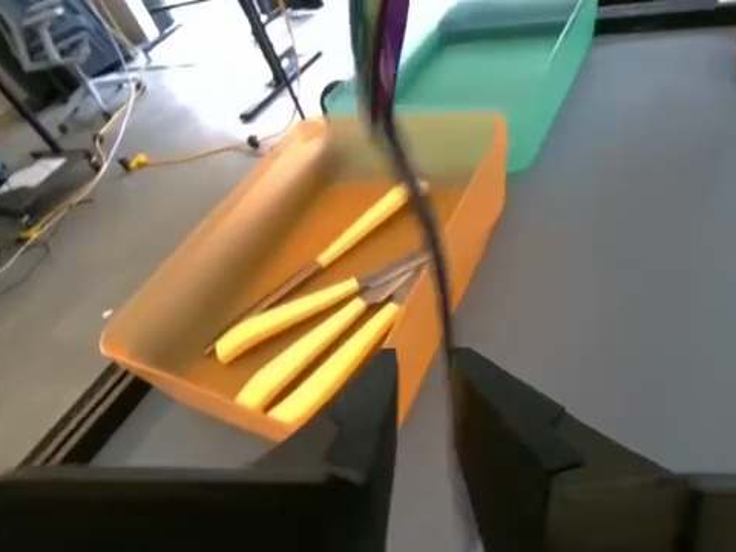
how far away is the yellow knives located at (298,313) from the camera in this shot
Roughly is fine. From the viewpoint of this photo, the yellow knives located at (298,313) is 35 cm away.
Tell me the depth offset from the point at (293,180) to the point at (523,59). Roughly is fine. The camera's distance to the point at (523,59) is greater than its distance to the point at (293,180) by 8 cm.
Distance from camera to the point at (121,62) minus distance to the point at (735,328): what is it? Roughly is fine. Relative to the point at (735,328), the point at (121,62) is further back by 363 cm.
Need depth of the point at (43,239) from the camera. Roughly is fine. The point at (43,239) has a depth from the camera of 255 cm.
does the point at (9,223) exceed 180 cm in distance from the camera yes
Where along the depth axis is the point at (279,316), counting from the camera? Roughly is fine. The point at (279,316) is at a depth of 35 cm.
